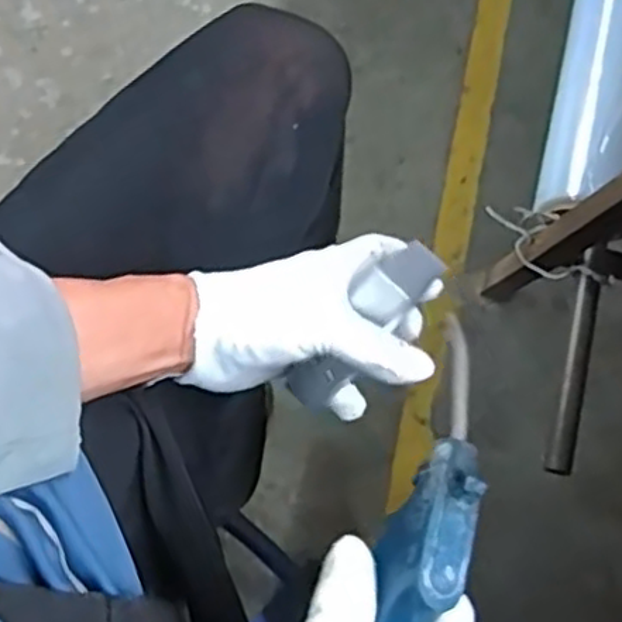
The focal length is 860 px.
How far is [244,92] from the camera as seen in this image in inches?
18.46

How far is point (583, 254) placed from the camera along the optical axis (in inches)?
31.02

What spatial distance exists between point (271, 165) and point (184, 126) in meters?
0.053

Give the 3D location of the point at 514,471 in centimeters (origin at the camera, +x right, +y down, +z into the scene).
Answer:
(22.4, 17.8, 96.2)

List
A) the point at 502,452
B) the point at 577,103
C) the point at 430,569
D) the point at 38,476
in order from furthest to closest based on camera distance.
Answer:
1. the point at 502,452
2. the point at 577,103
3. the point at 38,476
4. the point at 430,569

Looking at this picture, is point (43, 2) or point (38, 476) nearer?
point (38, 476)

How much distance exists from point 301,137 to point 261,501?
530 mm

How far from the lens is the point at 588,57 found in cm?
86.8

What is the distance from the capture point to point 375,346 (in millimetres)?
450

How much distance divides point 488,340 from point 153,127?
617 mm

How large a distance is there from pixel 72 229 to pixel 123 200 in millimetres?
31

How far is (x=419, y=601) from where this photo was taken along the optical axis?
0.328 metres

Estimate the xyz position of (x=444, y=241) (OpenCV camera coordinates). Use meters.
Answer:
(0.158, -0.082, 1.018)

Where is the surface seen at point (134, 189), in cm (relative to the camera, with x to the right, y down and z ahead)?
(-9.6, -6.6, 46.0)

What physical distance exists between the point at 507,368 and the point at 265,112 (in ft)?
1.979

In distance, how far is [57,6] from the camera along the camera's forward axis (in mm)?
1051

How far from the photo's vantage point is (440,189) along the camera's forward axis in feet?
3.395

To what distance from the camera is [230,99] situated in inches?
18.46

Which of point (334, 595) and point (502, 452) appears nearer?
point (334, 595)

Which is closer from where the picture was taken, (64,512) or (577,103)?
(64,512)

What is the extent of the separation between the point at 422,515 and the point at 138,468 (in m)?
0.172

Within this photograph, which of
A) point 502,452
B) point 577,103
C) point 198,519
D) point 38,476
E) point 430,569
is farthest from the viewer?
point 502,452

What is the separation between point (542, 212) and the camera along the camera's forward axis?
2.714 feet
